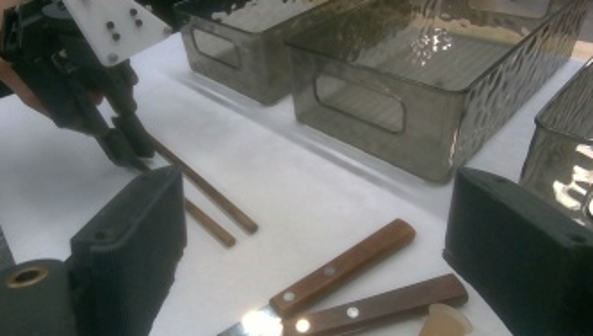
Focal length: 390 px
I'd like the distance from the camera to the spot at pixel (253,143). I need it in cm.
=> 34.2 cm
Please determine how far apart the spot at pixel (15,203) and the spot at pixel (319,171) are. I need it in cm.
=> 25.4 cm
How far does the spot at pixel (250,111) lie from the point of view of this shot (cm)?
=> 38.5 cm
